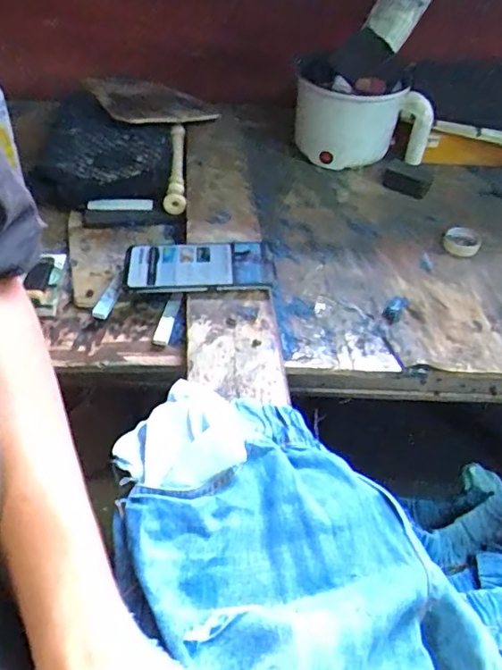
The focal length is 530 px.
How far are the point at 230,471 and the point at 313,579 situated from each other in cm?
9.6

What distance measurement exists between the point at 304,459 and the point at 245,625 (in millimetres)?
138

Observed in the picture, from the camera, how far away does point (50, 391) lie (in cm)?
30.4

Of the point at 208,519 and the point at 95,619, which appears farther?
the point at 208,519

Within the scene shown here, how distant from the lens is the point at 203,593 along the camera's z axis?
354 mm

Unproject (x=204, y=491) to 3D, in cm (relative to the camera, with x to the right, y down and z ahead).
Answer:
(-3.4, 11.6, 39.0)

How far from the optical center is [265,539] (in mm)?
383

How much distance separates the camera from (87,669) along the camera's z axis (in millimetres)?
224

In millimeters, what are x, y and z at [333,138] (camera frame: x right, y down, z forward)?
(125, -296, 798)

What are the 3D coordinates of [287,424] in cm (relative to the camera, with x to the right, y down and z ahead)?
(3.1, 7.8, 45.9)

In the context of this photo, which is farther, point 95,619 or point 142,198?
point 142,198

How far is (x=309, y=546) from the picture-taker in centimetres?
37.5

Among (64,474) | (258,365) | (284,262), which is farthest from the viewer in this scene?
(284,262)

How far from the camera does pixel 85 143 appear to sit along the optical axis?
0.796 metres

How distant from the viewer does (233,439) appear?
40.5 cm

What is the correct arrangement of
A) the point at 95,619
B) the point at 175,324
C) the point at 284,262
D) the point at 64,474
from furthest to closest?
1. the point at 284,262
2. the point at 175,324
3. the point at 64,474
4. the point at 95,619

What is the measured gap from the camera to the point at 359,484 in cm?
41.8

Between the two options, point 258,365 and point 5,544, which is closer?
point 5,544

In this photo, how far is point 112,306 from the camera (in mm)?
579

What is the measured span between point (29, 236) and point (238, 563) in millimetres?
255

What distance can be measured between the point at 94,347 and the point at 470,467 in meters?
0.703

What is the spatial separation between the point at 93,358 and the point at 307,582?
30.1 cm

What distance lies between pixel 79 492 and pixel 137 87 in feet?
2.667
